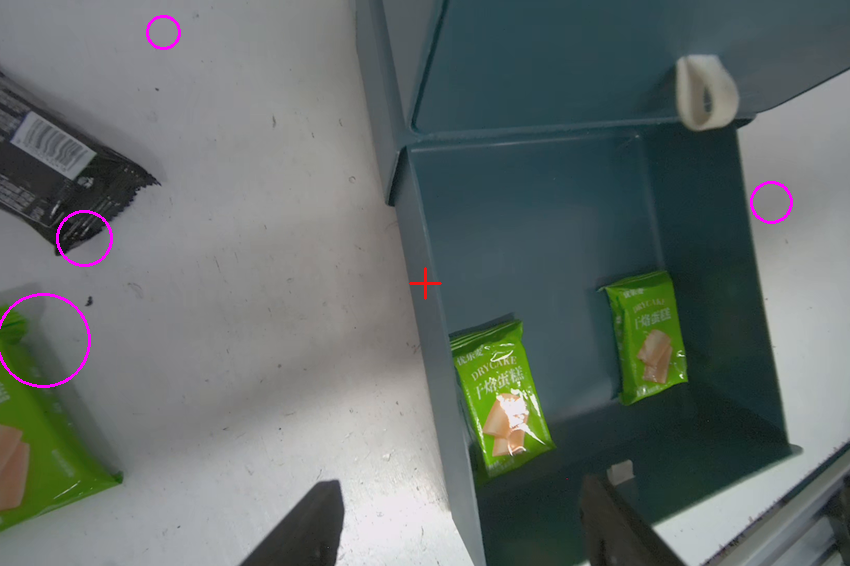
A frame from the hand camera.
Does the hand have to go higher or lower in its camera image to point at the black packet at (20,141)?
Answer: up
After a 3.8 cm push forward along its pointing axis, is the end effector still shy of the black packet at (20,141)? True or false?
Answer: true
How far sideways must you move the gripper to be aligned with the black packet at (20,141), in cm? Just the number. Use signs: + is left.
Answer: 16.9
